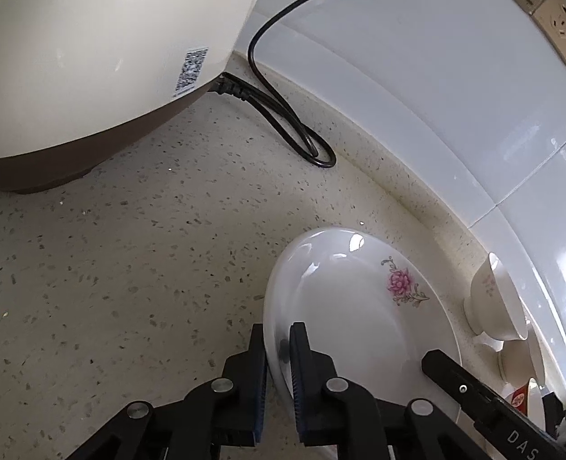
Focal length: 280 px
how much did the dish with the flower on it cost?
i can't tell what it cost from a photo.

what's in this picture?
a black gripper is by a white dish with a pink flower design on a speckled counter, with small cups or bowls to the right, a big cream rounded object and a black cord at the top, and a white tiled wall behind.

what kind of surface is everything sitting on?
it's a grey-beige speckled countertop that looks like stone.

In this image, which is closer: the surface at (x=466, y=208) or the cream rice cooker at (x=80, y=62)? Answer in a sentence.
The surface at (x=466, y=208) and the cream rice cooker at (x=80, y=62) differ in depth, and the closer of them is the cream rice cooker at (x=80, y=62).

